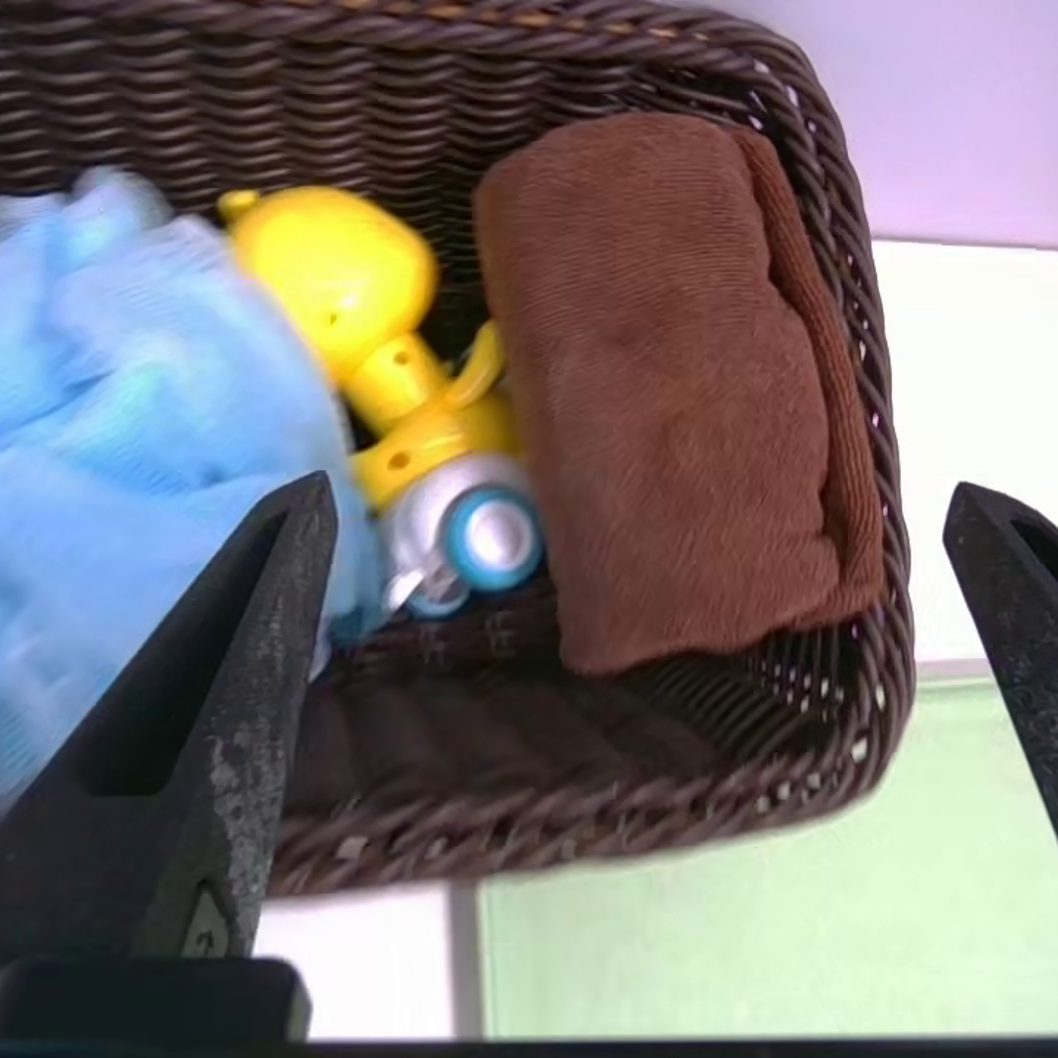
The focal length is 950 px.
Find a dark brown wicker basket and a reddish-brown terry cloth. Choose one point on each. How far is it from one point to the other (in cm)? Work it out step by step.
Dark brown wicker basket: at (490, 766), depth ≈ 21.5 cm
Reddish-brown terry cloth: at (660, 303), depth ≈ 21.9 cm
Offset in the image plane ≈ 11.3 cm
Depth offset = 21.9 - 21.5 = 0.4 cm
Straight-line distance = √(offset in the image plane² + depth offset²) = √(11.3² + 0.4²) = 11.3 cm
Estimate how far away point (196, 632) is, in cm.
9.2
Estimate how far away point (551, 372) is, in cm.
21.9
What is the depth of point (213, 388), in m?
0.188
